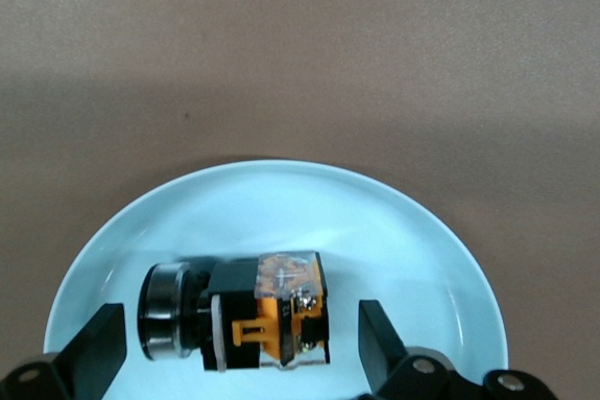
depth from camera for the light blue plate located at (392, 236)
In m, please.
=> The camera is 0.165 m from the light blue plate located at (392, 236).
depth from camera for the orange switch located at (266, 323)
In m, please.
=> The camera is 0.136 m from the orange switch located at (266, 323).
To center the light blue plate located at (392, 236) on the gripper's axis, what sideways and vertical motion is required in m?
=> Translate 0.061 m to the right and 0.030 m up.
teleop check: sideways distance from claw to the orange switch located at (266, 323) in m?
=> Just about 0.009 m to the right.
